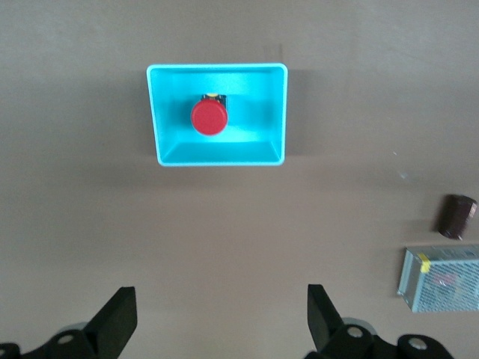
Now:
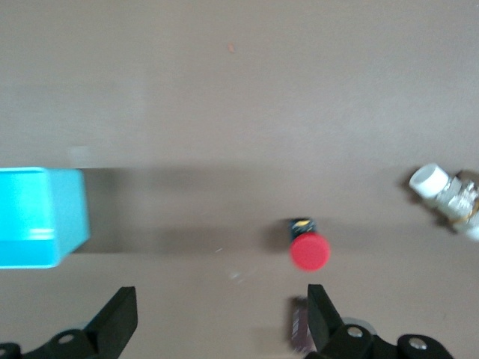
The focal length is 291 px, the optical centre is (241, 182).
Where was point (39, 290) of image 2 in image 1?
[216, 191]
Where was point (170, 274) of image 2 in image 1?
[344, 175]
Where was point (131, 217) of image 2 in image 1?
[317, 121]
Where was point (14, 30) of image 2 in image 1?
out of view
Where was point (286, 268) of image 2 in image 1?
[450, 170]
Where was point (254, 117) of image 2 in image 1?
[463, 17]
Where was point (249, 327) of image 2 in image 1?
[404, 220]
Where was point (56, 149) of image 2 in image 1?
[248, 47]
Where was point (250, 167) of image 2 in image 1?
[443, 73]
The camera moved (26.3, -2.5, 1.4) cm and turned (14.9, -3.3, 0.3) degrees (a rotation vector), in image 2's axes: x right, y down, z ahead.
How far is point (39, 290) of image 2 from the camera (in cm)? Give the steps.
In image 1: (216, 191)
Lens distortion: small
With the camera's turn undone = (216, 191) rotated by (-14.9, 3.3, -0.3) degrees = (232, 269)
Parallax in x = 232 - 39 = 193 px
Pixels from centre = 232 - 241 = -9 px
Depth = (focal length · move right - pixels from centre · move ahead) / parallax = (291 · 26.3 - (-9) · 1.4) / 193 = (7653.3 - (-12.6)) / 193 = 7665.9 / 193 = 39.7 cm
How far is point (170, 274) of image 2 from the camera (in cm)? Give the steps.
In image 1: (344, 175)
Lens distortion: small
With the camera's turn undone = (344, 175) rotated by (-14.9, 3.3, -0.3) degrees = (367, 252)
Parallax in x = 367 - 170 = 197 px
Pixels from centre = 367 - 241 = 126 px
Depth = (focal length · move right - pixels from centre · move ahead) / parallax = (291 · 26.3 - 126 · 1.4) / 197 = (7653.3 - 176.4) / 197 = 7476.9 / 197 = 38.0 cm
